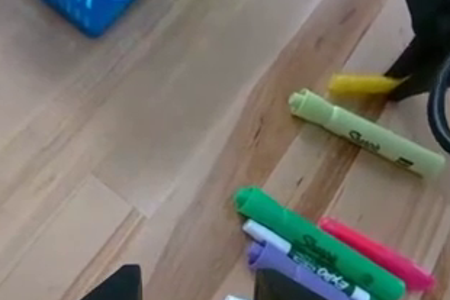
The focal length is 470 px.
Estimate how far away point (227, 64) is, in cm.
32.3
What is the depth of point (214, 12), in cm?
33.3
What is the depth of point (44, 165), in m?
0.265
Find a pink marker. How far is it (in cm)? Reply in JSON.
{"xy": [388, 258], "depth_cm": 30.6}
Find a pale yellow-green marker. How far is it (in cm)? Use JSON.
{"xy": [417, 160], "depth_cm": 32.9}
